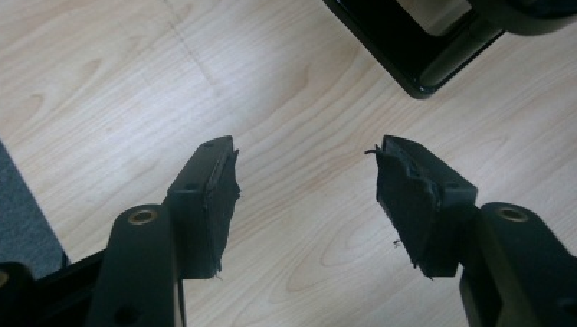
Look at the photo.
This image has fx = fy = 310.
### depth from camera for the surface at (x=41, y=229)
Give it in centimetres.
84.3 centimetres

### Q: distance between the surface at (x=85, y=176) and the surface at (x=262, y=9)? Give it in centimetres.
18.7 centimetres

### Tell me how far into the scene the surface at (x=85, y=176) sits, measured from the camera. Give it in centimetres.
22.8 centimetres

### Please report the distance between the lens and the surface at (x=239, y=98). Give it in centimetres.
24.0 centimetres

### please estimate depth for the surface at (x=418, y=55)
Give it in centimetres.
23.9 centimetres

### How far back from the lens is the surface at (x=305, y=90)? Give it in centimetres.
24.3 centimetres

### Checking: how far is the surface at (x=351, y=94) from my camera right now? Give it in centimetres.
24.4 centimetres

